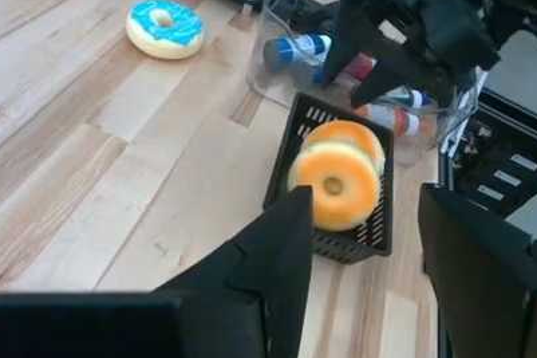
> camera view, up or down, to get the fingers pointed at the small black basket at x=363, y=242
down
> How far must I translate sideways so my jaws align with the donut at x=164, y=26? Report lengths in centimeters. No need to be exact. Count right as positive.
-20
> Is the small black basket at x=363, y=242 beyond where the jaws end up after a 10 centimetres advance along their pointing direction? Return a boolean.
True
